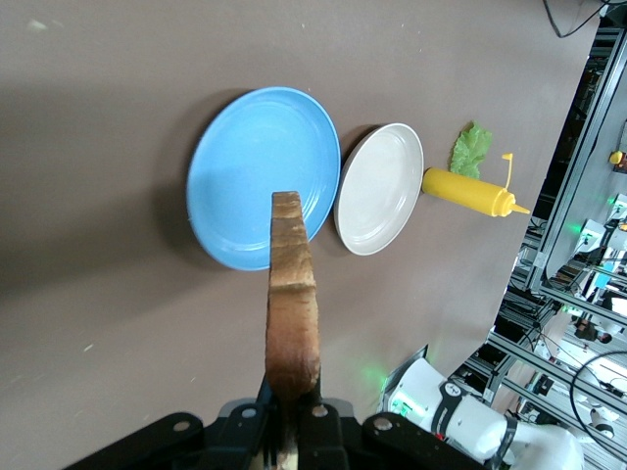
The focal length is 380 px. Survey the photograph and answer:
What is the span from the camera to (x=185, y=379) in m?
0.458

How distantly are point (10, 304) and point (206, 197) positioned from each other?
7.17 inches

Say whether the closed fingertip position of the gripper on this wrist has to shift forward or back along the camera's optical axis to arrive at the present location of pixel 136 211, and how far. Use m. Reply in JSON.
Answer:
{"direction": "forward", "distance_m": 0.180}

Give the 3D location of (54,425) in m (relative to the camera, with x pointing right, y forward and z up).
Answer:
(-0.250, 0.360, -0.178)

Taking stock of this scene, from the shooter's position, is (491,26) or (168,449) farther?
(491,26)

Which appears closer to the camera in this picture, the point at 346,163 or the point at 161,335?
the point at 161,335

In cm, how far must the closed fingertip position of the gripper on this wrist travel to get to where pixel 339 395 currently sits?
66.0

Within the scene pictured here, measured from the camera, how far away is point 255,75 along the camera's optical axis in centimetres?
37.9

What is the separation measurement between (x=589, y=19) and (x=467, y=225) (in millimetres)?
663

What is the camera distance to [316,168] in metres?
0.468

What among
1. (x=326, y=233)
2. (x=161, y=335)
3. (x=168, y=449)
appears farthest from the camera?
(x=326, y=233)

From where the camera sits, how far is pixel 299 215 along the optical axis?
0.623 feet

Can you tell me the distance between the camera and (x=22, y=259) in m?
0.293

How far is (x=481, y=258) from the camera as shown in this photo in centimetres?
110.8

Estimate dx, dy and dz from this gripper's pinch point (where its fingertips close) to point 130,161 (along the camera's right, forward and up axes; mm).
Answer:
(-149, 160, 129)

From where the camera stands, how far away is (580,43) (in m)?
1.046

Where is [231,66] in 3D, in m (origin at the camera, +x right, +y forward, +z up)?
(-0.081, 0.359, 0.165)

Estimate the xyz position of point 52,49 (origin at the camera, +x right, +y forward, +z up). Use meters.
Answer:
(-0.184, 0.262, 0.132)

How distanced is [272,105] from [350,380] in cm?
58.9

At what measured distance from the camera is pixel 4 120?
0.846 feet

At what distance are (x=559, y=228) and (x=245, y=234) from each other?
192.5 cm

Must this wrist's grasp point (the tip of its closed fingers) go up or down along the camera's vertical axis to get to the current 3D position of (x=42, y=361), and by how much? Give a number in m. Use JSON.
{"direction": "down", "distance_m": 0.046}

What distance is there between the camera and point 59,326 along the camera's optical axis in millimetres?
330

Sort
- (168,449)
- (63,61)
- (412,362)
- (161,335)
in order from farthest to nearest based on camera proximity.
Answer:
1. (412,362)
2. (161,335)
3. (63,61)
4. (168,449)

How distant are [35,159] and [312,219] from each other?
0.295 m

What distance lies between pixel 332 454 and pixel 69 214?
306 mm

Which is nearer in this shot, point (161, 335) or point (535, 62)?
point (161, 335)
